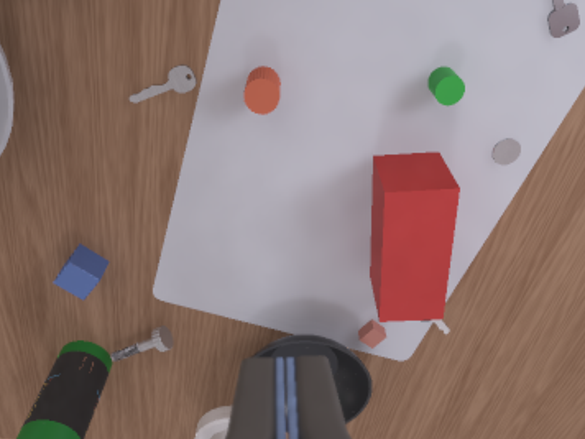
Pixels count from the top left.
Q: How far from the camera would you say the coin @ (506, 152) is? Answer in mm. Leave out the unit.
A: 421
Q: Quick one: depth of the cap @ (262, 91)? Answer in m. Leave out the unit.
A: 0.367
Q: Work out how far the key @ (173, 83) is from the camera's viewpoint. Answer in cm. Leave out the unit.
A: 39.3
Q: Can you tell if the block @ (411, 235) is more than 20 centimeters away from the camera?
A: Yes.
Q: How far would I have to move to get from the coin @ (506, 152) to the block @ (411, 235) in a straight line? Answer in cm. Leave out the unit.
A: 10.8
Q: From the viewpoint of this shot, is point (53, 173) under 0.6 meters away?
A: Yes.
